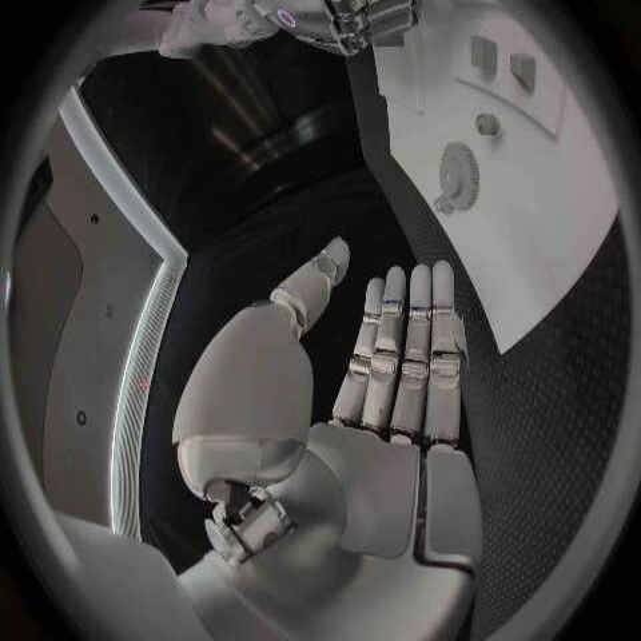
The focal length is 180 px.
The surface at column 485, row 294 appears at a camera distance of 5.0 inches.
